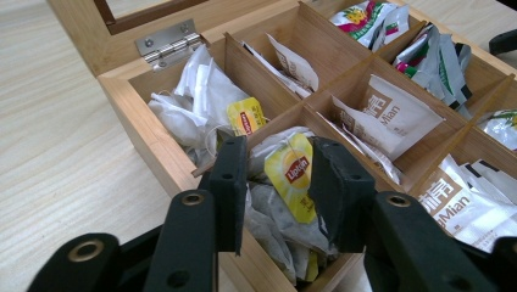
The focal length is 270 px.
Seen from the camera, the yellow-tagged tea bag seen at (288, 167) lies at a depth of 10.7 centimeters.
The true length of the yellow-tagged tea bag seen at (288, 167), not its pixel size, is 2.9 centimeters.
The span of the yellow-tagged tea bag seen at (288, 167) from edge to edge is 1.5 centimeters.
